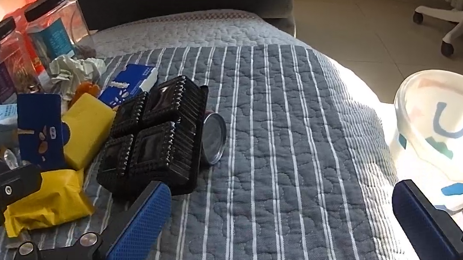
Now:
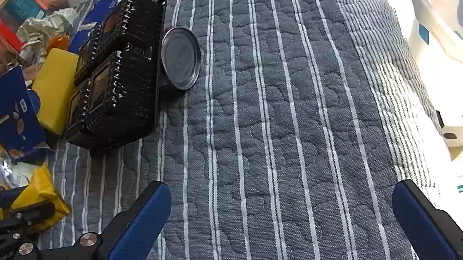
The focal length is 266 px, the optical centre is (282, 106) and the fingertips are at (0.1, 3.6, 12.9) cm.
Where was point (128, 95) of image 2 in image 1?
[177, 159]
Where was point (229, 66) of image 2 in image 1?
[249, 152]
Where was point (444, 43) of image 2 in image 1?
[417, 149]
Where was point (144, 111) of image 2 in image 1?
[186, 174]
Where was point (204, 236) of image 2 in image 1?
out of view
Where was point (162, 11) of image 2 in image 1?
[204, 97]
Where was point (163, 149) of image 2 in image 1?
[187, 208]
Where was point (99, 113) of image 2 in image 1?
[148, 167]
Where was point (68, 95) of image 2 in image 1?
[102, 141]
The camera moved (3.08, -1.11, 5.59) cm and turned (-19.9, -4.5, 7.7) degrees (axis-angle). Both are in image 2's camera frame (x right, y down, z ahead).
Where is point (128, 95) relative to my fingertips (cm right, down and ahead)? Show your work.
Same point in image 1: (177, 159)
Lens distortion: too large to triangulate
Estimated depth ~ 14.2 cm
Right of the camera ~ -9.4 cm
Down from the camera ~ -0.7 cm
From the fingertips = (right, down, depth) - fingertips = (-9.4, -0.7, 14.2) - (0.1, 3.6, 12.9) = (-9.5, -4.3, 1.3) cm
If I closed now, would that point be between the fingertips? no
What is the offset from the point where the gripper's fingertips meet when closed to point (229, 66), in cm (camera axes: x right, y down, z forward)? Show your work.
Same point in image 1: (249, 152)
Lens distortion: small
With the camera's turn undone = (249, 152) rotated by (19.9, 4.5, -7.7) degrees = (270, 62)
Shift in x = 270 - 229 = 41 px
Pixels from centre = 270 - 282 = -12 px
Depth = (focal length * move right - pixels from centre * move ahead) / shift = (266 * 3.08 - (-12) * 5.59) / 41 = (819.28 - (-67.08)) / 41 = 886.36 / 41 = 21.6 cm
Right of the camera = (x - centre x) * depth / focal length = (229 - 282) * 21.6 / 266 = -4.3 cm
Down from the camera = (y - centre y) * depth / focal length = (66 - 106) * 21.6 / 266 = -3.2 cm
From the fingertips = (right, down, depth) - fingertips = (-4.3, -3.2, 21.6) - (0.1, 3.6, 12.9) = (-4.4, -6.8, 8.7) cm
If I closed now, would that point be between the fingertips? no
